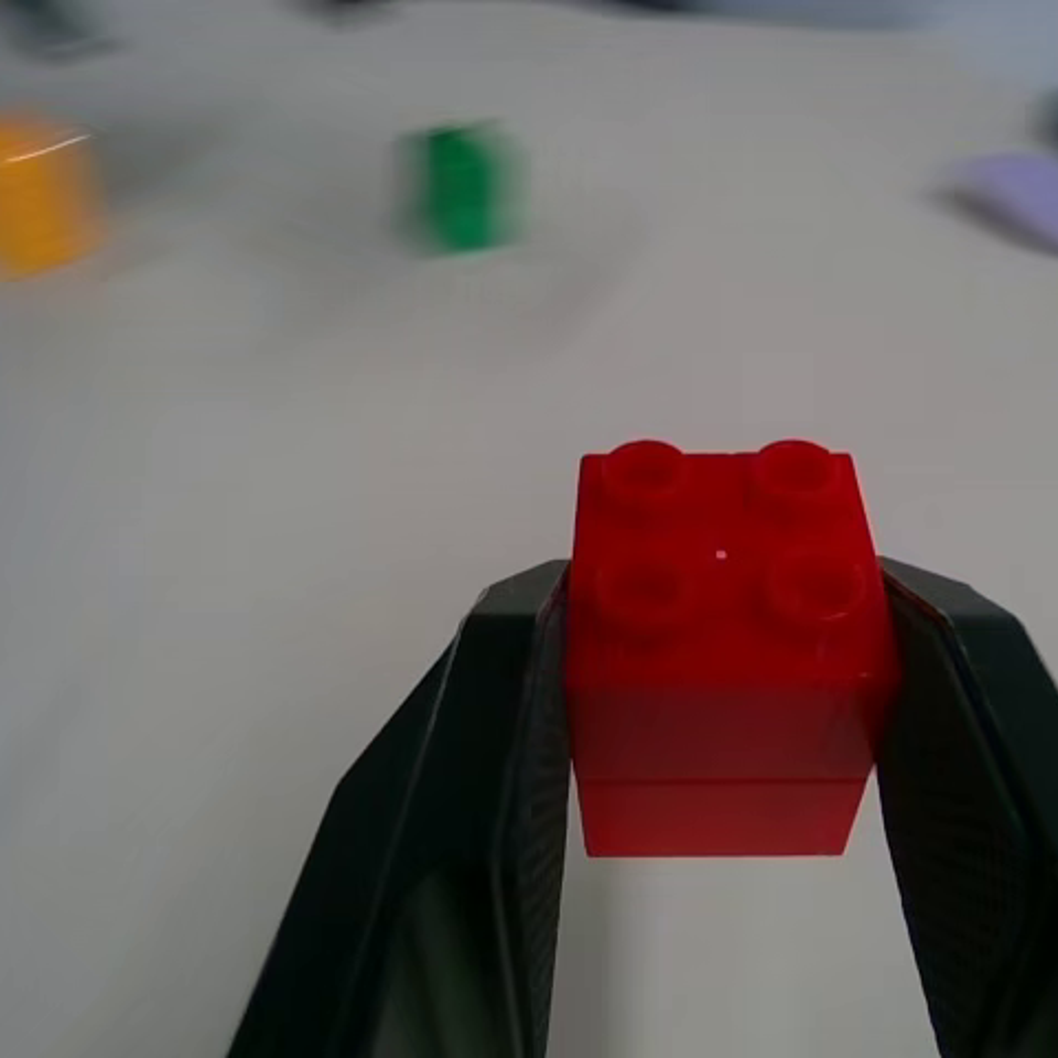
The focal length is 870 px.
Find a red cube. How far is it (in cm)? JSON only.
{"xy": [719, 644], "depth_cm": 8.0}
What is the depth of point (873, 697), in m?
0.079
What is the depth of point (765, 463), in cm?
9.2
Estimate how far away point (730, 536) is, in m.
0.089
